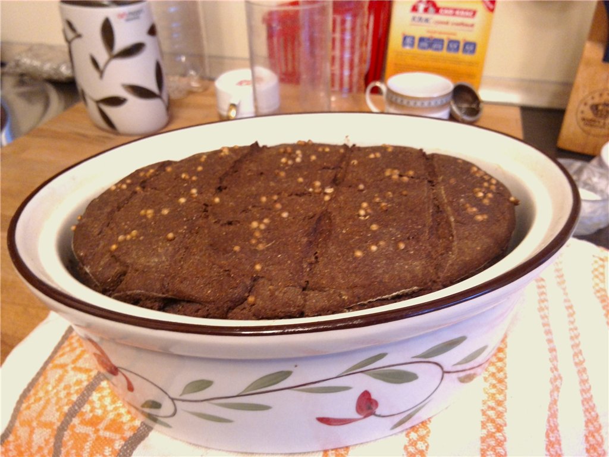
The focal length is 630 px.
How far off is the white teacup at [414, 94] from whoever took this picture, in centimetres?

Looks like 71.5cm.

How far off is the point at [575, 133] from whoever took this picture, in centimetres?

Looks like 74.8cm.

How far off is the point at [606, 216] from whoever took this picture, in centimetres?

Looks like 65.8cm.

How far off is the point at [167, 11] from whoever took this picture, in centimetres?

Looks like 86.9cm.

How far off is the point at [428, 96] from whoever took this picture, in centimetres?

Looks like 71.0cm.

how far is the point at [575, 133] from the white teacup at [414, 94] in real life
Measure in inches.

Straight line: 8.1in.

